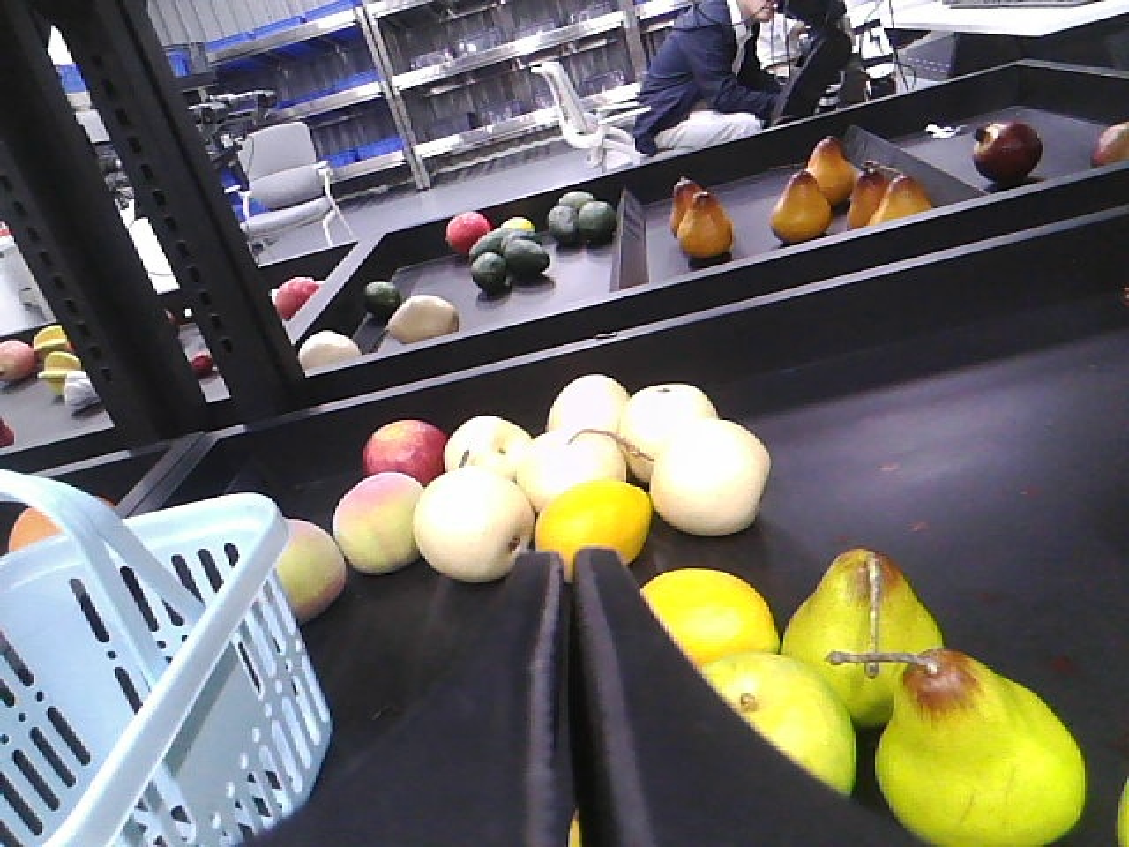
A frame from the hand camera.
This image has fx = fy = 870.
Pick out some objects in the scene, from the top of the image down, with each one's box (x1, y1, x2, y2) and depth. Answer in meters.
red apple: [972, 120, 1043, 185], 1.090 m
orange pear: [806, 136, 857, 206], 1.213 m
orange pear: [847, 161, 889, 229], 1.022 m
orange pear: [769, 169, 833, 244], 1.122 m
orange pear: [870, 175, 933, 226], 0.963 m
orange pear: [677, 191, 734, 259], 1.152 m
red apple: [446, 212, 492, 256], 1.521 m
red apple: [273, 277, 321, 319], 1.400 m
red apple: [363, 418, 448, 485], 0.744 m
white plastic basket: [0, 471, 332, 847], 0.354 m
peach: [332, 471, 423, 575], 0.660 m
yellow lemon: [535, 478, 653, 579], 0.584 m
peach: [275, 519, 348, 623], 0.634 m
green pear: [781, 549, 942, 727], 0.404 m
yellow lemon: [640, 568, 780, 667], 0.456 m
green pear: [875, 648, 1087, 847], 0.333 m
green apple: [700, 651, 856, 794], 0.376 m

